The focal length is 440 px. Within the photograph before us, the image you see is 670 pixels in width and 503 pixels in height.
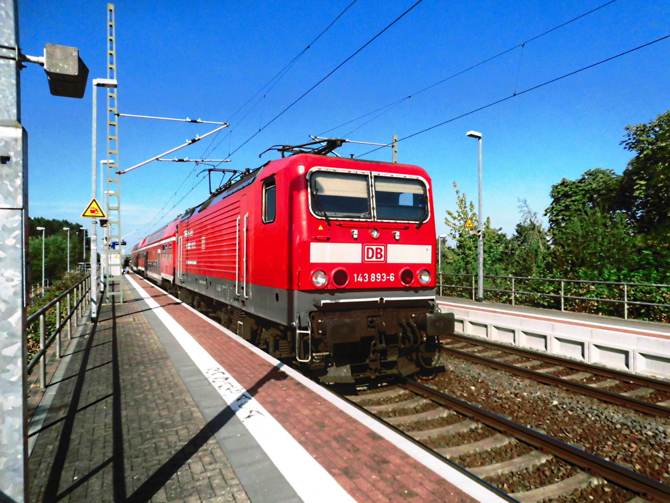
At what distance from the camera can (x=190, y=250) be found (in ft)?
49.3

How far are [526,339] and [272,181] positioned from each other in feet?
22.6

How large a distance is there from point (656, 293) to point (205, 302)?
13000 millimetres

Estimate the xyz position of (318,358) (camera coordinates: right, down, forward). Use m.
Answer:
(-0.24, 1.54, 6.32)

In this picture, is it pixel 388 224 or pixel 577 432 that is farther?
pixel 388 224

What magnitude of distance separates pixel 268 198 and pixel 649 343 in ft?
23.8

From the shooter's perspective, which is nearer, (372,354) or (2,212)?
(2,212)

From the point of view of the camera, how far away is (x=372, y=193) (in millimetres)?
6973

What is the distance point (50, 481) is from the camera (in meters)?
3.66

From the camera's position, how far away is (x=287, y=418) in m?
5.02

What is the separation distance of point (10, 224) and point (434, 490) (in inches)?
135

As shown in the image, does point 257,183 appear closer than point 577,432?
No

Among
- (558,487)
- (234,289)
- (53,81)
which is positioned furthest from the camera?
(234,289)

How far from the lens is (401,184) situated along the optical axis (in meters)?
7.32

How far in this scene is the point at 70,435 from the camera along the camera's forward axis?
4.59 meters

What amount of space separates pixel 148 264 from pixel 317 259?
28.9 metres

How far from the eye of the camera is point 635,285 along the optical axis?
11.3 meters

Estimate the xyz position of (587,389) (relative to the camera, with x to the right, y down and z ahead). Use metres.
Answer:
(3.90, 2.13, 6.75)

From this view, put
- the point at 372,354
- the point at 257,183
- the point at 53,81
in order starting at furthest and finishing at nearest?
the point at 257,183 → the point at 372,354 → the point at 53,81

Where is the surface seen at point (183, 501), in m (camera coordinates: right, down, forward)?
(-1.17, 1.93, 3.39)

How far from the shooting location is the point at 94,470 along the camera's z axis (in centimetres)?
385

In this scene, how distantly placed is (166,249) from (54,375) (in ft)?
49.1

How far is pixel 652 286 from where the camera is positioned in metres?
11.5
